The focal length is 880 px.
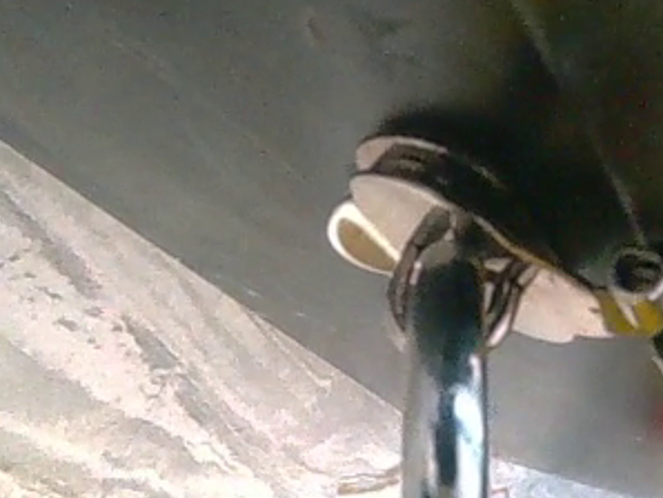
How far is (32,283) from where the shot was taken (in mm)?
126

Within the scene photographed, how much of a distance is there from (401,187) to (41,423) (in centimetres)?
8.0

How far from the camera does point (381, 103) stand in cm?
7.2

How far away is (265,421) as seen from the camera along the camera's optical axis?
17.2 cm

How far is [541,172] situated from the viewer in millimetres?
70

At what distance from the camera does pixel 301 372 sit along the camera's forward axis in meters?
0.177

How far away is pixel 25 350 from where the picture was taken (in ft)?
0.421

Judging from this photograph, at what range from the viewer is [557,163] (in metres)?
0.067

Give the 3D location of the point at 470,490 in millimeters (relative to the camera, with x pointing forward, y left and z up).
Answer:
(66, -11, -18)

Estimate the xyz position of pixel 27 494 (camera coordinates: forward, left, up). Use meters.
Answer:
(0.135, 0.044, -0.036)

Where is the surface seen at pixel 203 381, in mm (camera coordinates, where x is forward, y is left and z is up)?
(157, 22, -23)

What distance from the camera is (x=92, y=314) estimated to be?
13.5 cm

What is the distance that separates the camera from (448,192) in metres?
0.075
